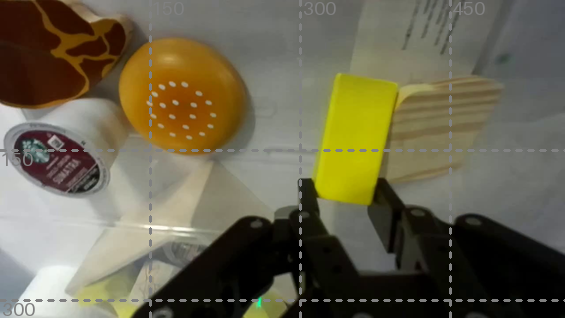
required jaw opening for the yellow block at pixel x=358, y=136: 3.0cm
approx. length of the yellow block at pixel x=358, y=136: 6.0cm
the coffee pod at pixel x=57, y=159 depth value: 17.1cm
